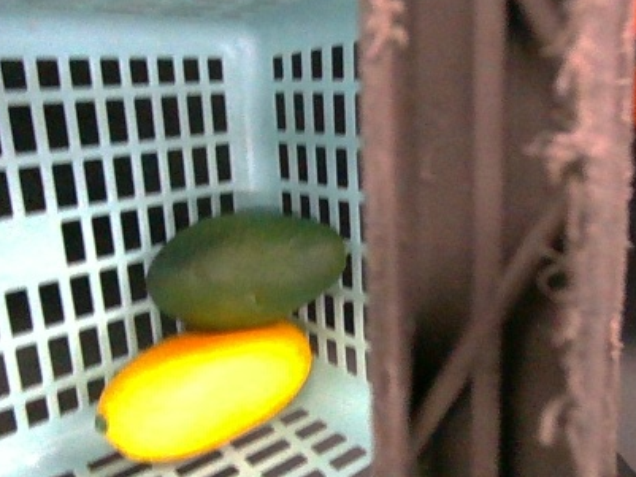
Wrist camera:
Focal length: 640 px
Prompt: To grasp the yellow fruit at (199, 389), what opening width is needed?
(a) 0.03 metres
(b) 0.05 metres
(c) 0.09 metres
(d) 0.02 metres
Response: (b) 0.05 metres

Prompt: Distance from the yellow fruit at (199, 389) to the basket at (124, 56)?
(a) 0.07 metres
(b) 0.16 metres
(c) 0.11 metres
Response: (b) 0.16 metres

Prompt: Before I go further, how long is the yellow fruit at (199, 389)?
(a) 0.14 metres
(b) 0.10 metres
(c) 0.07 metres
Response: (b) 0.10 metres

